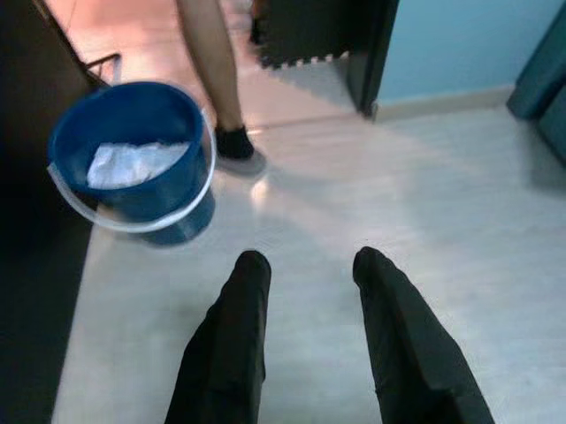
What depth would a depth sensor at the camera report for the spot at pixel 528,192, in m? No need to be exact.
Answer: Seen from the camera, the spot at pixel 528,192 lies at a depth of 0.90 m.
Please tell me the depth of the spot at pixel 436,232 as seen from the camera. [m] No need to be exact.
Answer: The range from the camera to the spot at pixel 436,232 is 0.85 m.
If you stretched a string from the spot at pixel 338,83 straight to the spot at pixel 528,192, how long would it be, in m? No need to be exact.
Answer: The distance of the spot at pixel 338,83 from the spot at pixel 528,192 is about 0.63 m.
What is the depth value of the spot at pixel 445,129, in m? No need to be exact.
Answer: Measured from the camera, the spot at pixel 445,129 is 1.02 m away.
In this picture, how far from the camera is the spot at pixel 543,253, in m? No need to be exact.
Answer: Measured from the camera, the spot at pixel 543,253 is 0.82 m away.
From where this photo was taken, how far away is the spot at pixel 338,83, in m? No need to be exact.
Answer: Looking through the camera, the spot at pixel 338,83 is about 1.16 m away.
